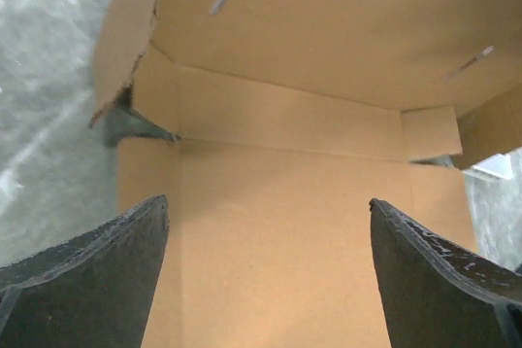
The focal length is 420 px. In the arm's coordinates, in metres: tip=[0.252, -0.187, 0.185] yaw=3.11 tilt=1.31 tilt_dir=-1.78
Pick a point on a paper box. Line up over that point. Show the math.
Paper box: pixel (339, 50)
Going straight down, the gripper lands at: (140, 258)
Gap right in the picture ≈ 0.119 m
Gap up in the picture ≈ 0.169 m
Picture right, in the arm's axes = (cos(yaw), sin(yaw)) = (cos(3.11), sin(3.11)) = (-1.000, 0.032)
Picture up, in the arm's axes = (-sin(yaw), cos(yaw)) = (-0.032, -1.000)
Move = gap right × picture right + gap up × picture up = 0.119 × (-1.000, 0.032) + 0.169 × (-0.032, -1.000) = (-0.124, -0.165) m
Goal = tip + move = (0.252, -0.187) + (-0.124, -0.165) = (0.128, -0.352) m
Distance to move = √((-0.124)² + (-0.165)²) = 0.206 m
Lined up already (within 0.02 m)? 0.206 ≥ 0.02, so no
